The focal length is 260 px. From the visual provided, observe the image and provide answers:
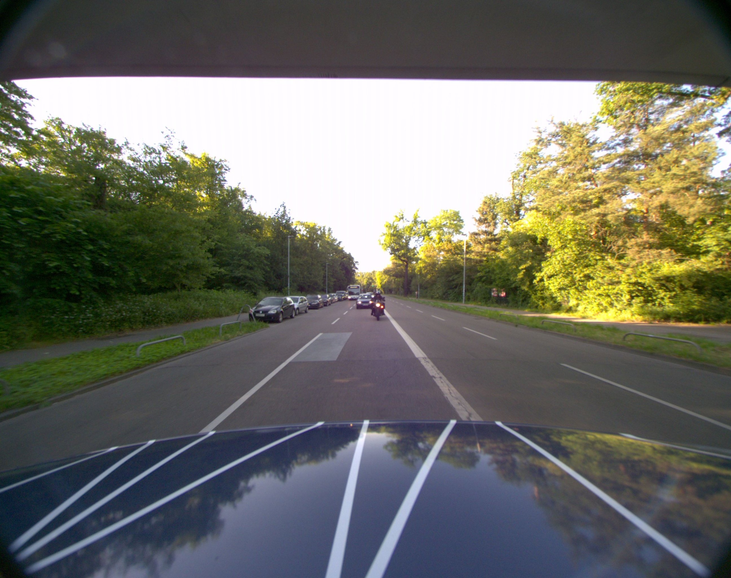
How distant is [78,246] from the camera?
8207mm

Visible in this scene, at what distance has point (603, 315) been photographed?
1441 cm

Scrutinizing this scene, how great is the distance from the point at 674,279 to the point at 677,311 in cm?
150

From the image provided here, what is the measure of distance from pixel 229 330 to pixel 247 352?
391 cm

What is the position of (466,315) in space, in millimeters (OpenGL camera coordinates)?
(7570, -1780, -19425)

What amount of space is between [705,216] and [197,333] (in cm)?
2256

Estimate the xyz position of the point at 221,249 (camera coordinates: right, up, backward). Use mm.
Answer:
(-15040, 4342, -26599)

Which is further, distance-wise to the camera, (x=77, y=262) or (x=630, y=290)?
(x=630, y=290)

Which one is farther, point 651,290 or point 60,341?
point 651,290

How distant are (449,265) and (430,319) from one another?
68.9 feet

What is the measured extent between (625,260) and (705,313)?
4020 millimetres

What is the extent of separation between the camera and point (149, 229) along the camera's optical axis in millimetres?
10230

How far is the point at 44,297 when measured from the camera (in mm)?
7373

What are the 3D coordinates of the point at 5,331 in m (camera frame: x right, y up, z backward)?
(-9.59, -1.05, -6.81)

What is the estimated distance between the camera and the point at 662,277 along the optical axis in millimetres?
12214

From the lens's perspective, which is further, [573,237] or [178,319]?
[573,237]

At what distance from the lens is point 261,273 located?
25777 millimetres

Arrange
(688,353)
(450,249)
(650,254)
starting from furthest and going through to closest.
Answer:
(450,249), (650,254), (688,353)

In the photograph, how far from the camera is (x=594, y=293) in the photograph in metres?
14.7

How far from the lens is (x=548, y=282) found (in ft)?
62.2

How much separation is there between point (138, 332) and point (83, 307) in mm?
2358

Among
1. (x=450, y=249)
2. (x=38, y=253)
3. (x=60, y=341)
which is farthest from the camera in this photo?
(x=450, y=249)

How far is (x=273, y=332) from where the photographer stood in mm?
11818
